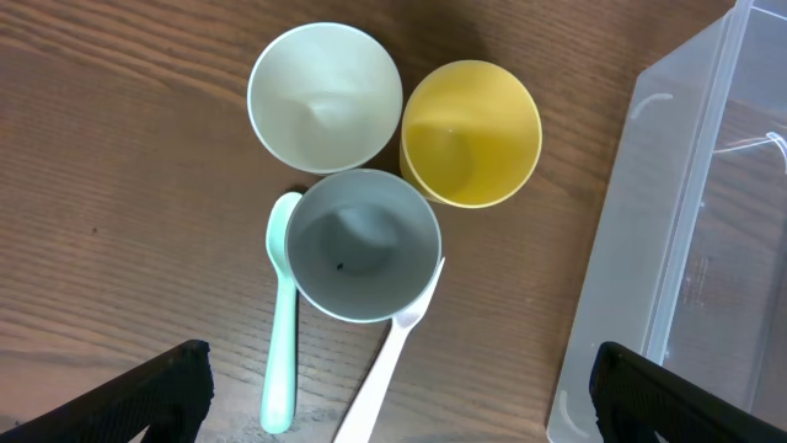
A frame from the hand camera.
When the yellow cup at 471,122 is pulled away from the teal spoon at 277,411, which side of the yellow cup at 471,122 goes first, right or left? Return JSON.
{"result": "right"}
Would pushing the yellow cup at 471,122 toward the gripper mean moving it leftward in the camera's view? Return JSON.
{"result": "yes"}
